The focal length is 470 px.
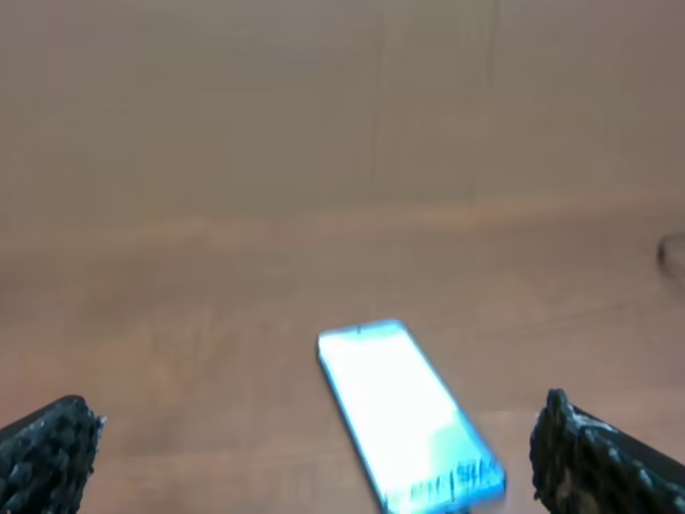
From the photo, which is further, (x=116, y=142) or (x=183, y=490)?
(x=116, y=142)

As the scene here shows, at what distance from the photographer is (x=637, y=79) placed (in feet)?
2.07

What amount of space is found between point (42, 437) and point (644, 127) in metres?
0.79

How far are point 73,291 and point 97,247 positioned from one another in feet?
0.32

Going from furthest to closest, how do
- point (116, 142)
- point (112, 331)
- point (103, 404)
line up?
point (116, 142), point (112, 331), point (103, 404)

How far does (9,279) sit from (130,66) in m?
0.27

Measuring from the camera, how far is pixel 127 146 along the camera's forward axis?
0.56m

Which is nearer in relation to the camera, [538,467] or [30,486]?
[30,486]

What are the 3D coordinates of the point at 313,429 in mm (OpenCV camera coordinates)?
(-20, 115, 308)

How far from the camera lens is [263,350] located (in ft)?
1.24

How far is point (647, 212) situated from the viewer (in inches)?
23.92

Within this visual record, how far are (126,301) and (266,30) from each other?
33.9 centimetres

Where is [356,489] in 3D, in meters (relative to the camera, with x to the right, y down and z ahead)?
(0.008, 0.135, 0.270)

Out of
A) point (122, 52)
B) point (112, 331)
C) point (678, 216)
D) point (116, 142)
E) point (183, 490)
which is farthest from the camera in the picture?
point (678, 216)

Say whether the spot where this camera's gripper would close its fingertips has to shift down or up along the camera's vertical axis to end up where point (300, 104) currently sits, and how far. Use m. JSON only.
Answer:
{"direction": "up", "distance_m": 0.222}

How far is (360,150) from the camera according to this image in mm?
612

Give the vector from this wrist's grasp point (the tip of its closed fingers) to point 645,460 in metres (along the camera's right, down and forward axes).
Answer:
(0.051, -0.003, -0.024)

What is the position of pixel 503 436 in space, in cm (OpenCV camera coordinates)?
(10.3, 11.6, 30.3)

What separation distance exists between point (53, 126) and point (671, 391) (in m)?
0.66

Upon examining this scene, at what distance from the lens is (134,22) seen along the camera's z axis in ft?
1.65

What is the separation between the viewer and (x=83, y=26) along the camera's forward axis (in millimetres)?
495

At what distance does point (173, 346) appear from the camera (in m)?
0.38

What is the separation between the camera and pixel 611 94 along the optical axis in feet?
2.08

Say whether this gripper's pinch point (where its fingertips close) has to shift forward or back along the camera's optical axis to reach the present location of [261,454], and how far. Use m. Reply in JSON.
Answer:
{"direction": "forward", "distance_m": 0.195}

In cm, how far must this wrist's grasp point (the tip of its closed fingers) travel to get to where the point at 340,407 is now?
23.9

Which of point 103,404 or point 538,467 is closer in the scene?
point 538,467

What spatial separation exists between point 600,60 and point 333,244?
42.6cm
